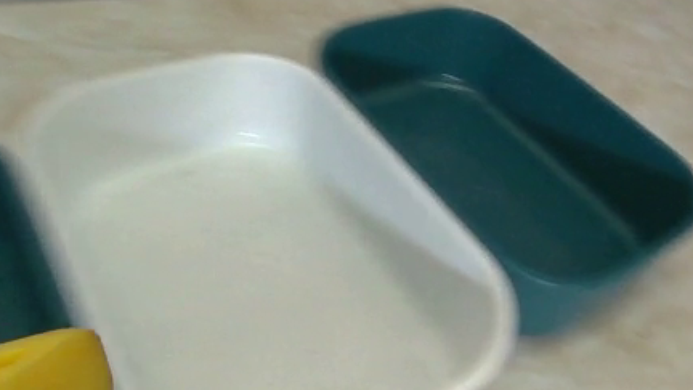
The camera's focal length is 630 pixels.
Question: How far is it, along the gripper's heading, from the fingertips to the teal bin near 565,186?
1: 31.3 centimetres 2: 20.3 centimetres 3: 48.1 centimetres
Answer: 1

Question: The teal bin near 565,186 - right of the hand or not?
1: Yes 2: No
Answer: 1

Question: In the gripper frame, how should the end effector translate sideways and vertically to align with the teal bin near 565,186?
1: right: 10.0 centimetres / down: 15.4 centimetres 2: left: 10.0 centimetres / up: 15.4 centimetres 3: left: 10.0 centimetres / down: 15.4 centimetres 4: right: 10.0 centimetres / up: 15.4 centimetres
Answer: 1

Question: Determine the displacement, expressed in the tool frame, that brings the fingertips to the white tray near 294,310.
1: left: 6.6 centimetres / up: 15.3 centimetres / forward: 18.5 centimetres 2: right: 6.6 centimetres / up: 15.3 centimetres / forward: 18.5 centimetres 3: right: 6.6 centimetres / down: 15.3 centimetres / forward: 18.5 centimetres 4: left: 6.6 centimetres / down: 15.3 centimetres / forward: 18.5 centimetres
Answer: 4

